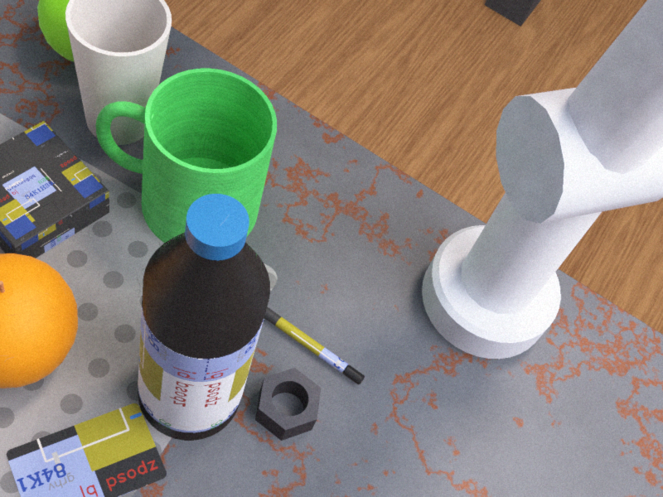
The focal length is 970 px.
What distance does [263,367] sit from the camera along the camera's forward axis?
66.5 cm

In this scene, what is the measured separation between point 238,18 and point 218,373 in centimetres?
145.5

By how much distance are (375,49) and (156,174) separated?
1.342 metres

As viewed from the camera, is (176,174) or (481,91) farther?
(481,91)

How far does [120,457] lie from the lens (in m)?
0.613

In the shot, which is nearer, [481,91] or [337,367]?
[337,367]

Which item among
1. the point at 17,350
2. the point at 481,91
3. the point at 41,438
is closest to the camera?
the point at 17,350

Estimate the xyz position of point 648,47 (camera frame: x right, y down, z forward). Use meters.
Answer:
(0.149, -0.094, 0.455)

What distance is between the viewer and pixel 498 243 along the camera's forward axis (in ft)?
2.062

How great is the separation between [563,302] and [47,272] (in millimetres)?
380

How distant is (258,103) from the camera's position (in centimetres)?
66.2

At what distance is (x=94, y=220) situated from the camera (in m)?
0.696

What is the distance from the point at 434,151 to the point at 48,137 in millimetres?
1198

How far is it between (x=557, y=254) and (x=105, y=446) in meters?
0.310

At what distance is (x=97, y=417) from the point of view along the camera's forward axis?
24.57 inches

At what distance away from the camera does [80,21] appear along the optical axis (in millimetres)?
675

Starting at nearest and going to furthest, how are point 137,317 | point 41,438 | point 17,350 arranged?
1. point 17,350
2. point 41,438
3. point 137,317

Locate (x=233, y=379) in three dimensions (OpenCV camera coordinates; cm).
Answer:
(-5.7, 7.6, 56.3)

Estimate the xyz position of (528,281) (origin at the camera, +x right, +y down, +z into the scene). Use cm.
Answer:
(13.0, 2.2, 64.2)

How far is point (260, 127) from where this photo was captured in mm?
674

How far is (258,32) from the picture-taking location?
1.887 metres

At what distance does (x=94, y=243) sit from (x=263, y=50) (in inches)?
48.62

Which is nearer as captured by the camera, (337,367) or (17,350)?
(17,350)
